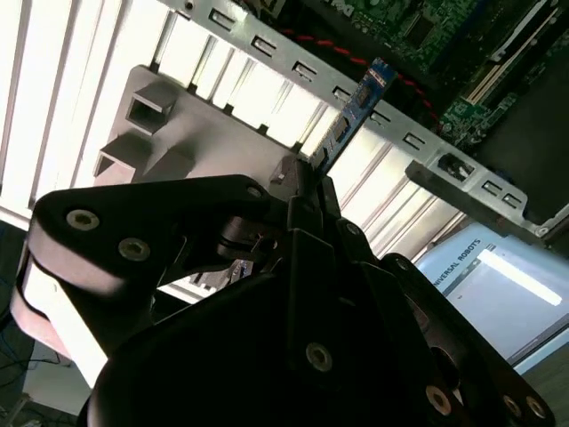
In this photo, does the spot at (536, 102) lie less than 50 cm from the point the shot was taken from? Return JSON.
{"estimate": true}
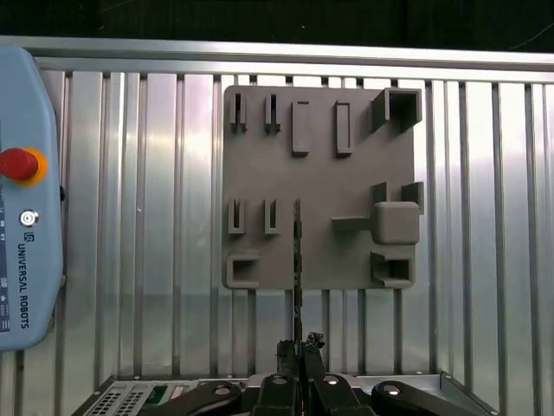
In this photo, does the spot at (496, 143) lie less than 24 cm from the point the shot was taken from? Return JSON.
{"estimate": false}
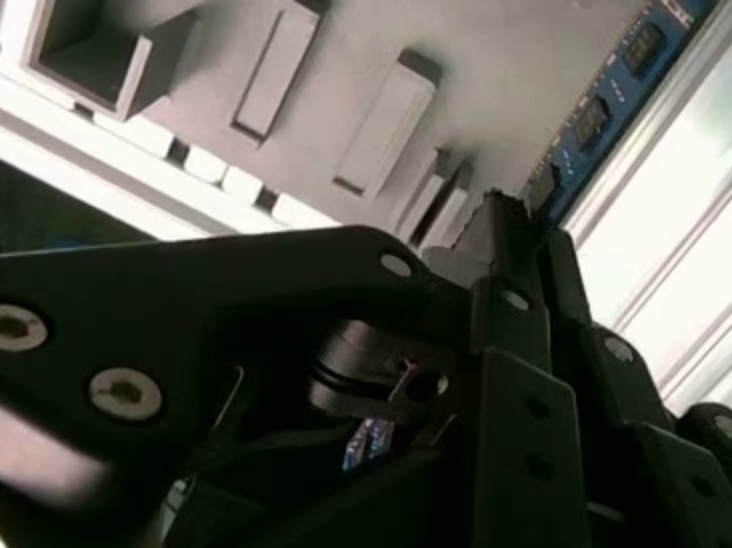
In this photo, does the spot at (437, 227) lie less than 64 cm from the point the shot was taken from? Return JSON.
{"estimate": true}
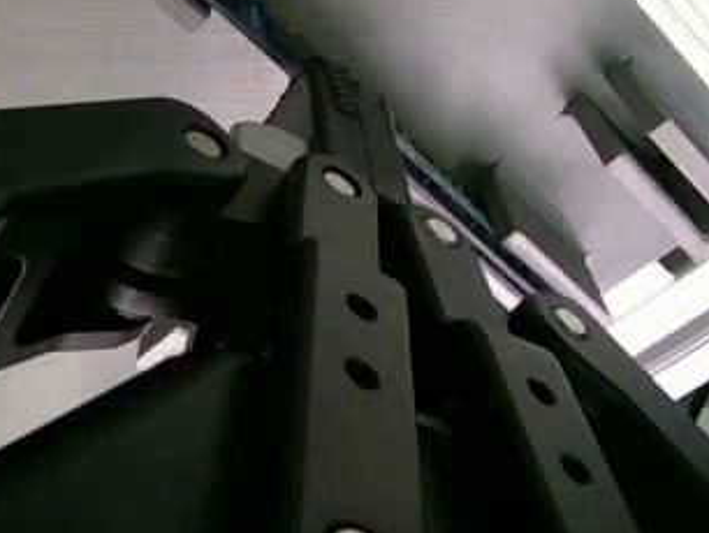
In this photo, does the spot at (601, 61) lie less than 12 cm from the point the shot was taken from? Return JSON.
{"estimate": false}
